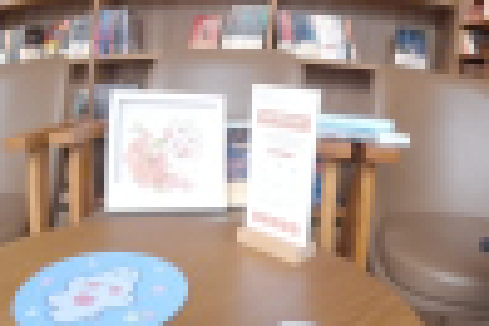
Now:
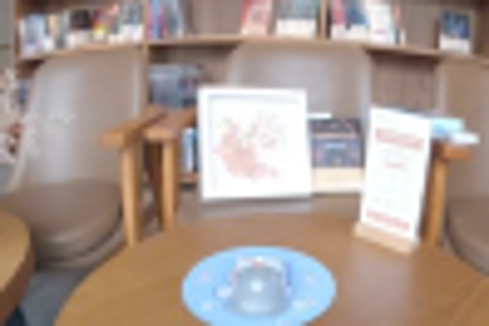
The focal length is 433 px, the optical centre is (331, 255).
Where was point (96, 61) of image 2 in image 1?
[27, 71]
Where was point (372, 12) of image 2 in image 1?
[322, 27]
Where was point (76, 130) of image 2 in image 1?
[2, 141]
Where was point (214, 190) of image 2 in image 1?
[119, 200]
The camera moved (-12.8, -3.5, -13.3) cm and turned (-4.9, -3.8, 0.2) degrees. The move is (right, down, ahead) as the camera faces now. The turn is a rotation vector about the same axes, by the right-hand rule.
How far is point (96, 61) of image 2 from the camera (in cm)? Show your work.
Match in image 1: (27, 71)
Lens distortion: too large to triangulate
Estimated depth ≈ 111.6 cm
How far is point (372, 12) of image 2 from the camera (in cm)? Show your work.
Match in image 1: (322, 27)
Lens distortion: too large to triangulate
Estimated depth ≈ 183.4 cm
